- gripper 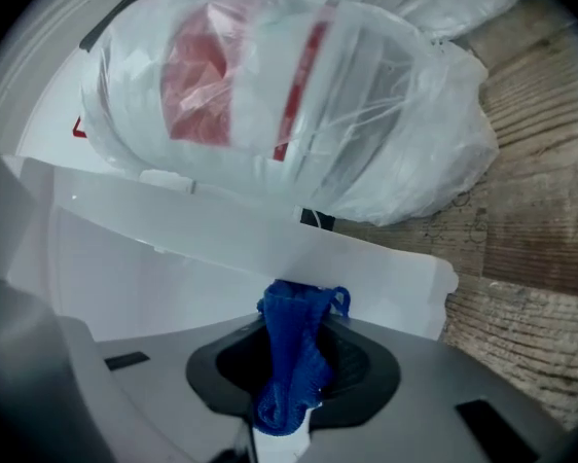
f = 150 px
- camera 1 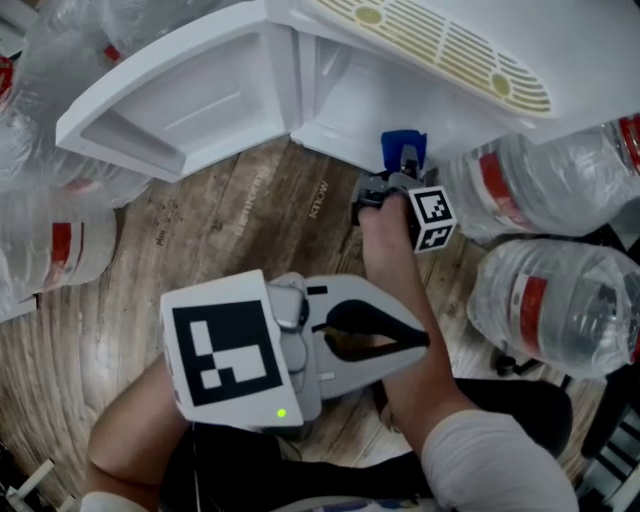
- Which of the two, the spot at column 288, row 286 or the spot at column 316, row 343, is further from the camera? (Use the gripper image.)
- the spot at column 288, row 286
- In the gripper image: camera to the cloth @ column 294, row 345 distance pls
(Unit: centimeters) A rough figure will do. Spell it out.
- eight centimetres
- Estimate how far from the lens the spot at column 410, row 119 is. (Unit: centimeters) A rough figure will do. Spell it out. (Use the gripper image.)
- eight centimetres
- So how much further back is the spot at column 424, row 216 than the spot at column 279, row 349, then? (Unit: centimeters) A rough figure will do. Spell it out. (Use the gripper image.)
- six centimetres
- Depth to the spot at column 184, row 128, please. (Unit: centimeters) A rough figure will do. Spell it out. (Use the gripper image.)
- ten centimetres
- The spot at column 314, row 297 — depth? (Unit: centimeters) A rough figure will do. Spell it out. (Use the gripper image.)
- ten centimetres
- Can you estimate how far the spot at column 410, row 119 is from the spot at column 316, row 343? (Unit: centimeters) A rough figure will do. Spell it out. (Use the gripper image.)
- sixteen centimetres
